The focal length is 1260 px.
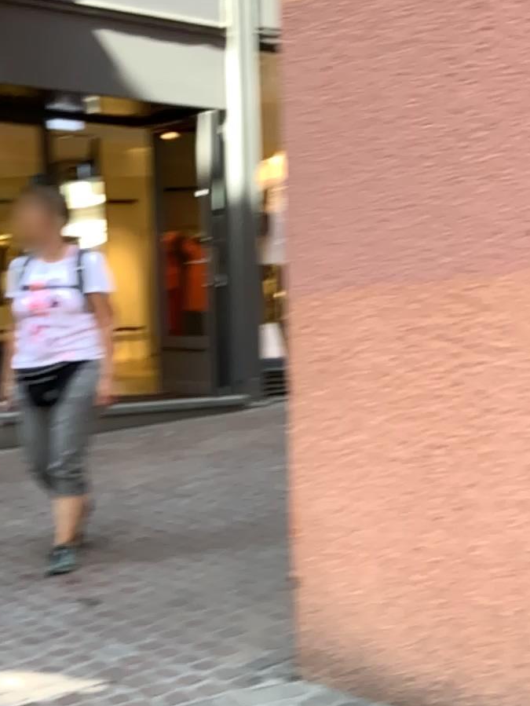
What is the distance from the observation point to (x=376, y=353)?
3.22m

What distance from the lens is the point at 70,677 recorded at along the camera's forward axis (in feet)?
12.0

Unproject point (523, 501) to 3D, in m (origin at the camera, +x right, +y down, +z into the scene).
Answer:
(0.61, 0.35, 2.93)

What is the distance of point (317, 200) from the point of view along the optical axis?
331 centimetres

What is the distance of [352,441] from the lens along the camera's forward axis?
10.8 ft

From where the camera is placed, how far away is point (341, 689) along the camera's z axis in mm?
3357

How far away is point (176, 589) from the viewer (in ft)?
14.8

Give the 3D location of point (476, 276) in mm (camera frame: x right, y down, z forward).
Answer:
(504, -181, 2999)

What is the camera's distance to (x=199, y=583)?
4566 mm

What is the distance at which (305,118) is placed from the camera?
3318 mm

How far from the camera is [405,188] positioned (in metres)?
3.13
